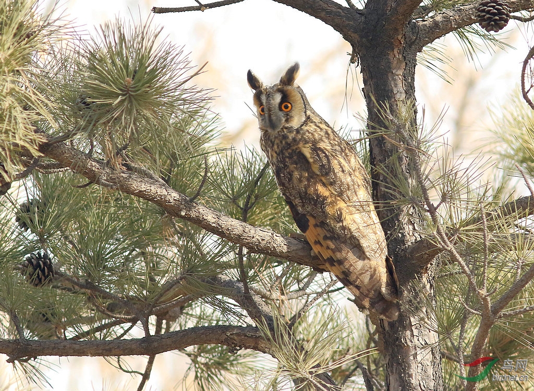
> What is the longest measurement of the long-eared owl at column 326, row 193 in inches? Reply in plain English.
The true length of the long-eared owl at column 326, row 193, not its pixel size, is 14.6 inches.
> 1.9 inches wide hole, the long-eared owl at column 326, row 193 pass or not
(Y/N)
N
> How wide does the hand have to open to take the pine cone on branch at column 37, row 268 in inches? Reply in plain English.
The pine cone on branch at column 37, row 268 measures 1.7 inches across.
> How far into the scene is the diagonal branch at column 184, row 206, counting from the camera in inches? Reply in plain English.
From the viewpoint of this photo, the diagonal branch at column 184, row 206 is 34.6 inches away.
> please estimate depth for the long-eared owl at column 326, row 193
Measure in inches. Reply in plain English.
Looking through the camera, the long-eared owl at column 326, row 193 is about 41.6 inches away.
